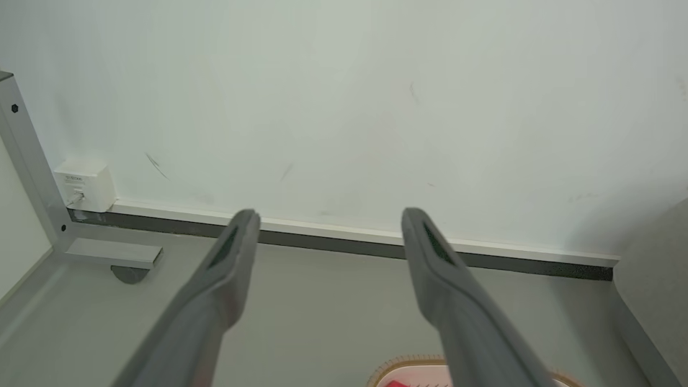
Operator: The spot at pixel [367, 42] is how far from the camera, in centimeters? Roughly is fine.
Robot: 55 cm
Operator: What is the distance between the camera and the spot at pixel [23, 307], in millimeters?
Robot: 565 mm
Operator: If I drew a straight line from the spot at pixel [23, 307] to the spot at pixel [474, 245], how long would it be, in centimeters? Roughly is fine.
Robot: 87 cm
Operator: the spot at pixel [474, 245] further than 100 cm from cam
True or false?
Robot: false
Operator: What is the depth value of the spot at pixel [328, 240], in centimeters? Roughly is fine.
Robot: 78 cm
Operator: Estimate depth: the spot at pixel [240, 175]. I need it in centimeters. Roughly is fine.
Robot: 69 cm
